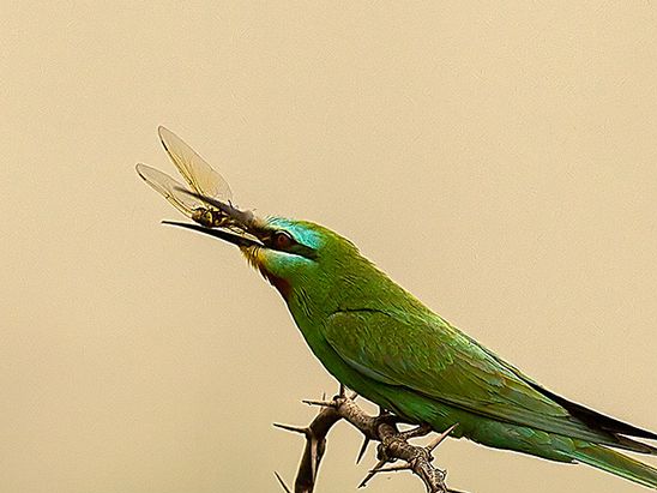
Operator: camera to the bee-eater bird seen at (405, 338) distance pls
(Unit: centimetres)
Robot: 71.4 cm
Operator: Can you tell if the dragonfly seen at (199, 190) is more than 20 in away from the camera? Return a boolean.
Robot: true
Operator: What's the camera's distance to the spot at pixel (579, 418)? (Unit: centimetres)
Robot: 70.0 cm
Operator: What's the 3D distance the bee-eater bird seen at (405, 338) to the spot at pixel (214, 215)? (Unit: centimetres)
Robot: 9.3 cm
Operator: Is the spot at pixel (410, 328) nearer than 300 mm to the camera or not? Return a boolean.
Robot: false
